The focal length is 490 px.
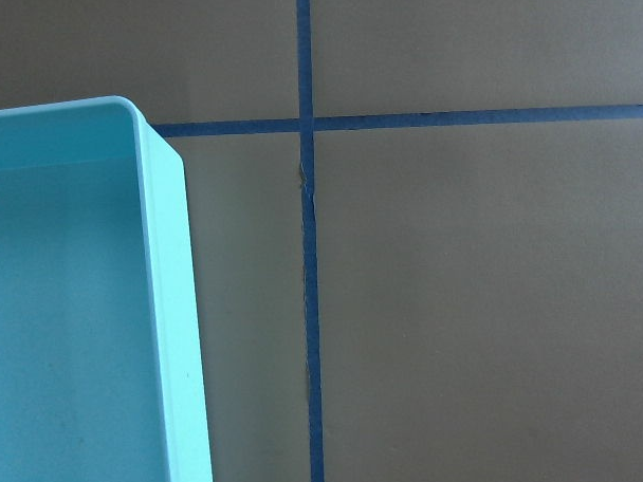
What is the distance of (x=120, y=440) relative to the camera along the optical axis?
36.3 centimetres

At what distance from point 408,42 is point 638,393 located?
0.310 metres

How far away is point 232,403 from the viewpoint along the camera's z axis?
367mm

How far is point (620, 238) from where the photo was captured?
14.05 inches

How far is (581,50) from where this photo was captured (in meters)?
0.360

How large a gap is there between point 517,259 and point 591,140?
0.104 meters

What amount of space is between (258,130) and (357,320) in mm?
161

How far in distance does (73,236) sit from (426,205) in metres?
0.265

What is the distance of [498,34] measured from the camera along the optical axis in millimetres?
362

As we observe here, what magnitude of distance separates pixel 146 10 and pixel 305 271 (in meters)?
0.233

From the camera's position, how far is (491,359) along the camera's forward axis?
36.0cm

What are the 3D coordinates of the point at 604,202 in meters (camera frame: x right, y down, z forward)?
(0.208, -0.028, 0.358)

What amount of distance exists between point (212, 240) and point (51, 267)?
12.2cm

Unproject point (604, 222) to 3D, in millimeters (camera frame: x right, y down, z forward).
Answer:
(208, -14, 357)

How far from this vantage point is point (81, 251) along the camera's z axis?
368 mm

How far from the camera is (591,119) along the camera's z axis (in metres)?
0.359

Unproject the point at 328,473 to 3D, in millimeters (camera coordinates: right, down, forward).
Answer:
(5, 173, 364)

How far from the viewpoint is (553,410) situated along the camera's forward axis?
0.357 metres
